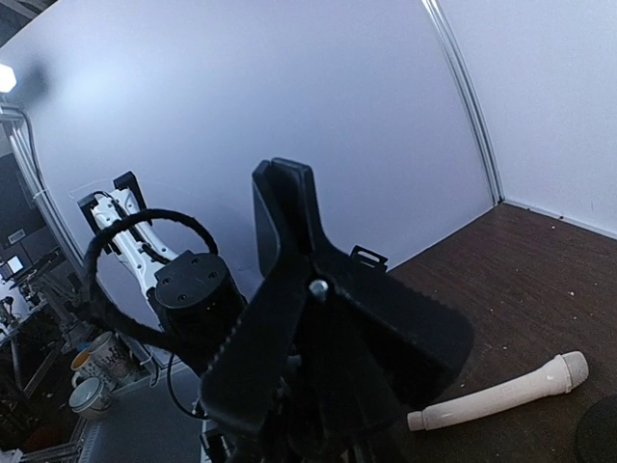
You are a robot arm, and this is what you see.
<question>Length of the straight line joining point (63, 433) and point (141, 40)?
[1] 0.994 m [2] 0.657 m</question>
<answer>1</answer>
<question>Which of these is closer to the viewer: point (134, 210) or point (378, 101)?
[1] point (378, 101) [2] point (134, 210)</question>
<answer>2</answer>
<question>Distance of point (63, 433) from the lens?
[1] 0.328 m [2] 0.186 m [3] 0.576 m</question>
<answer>3</answer>
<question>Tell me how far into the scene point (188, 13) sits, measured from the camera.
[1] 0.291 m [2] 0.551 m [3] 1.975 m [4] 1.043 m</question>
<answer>2</answer>
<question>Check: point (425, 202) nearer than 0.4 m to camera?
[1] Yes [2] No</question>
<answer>2</answer>
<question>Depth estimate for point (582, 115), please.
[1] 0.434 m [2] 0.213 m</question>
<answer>1</answer>
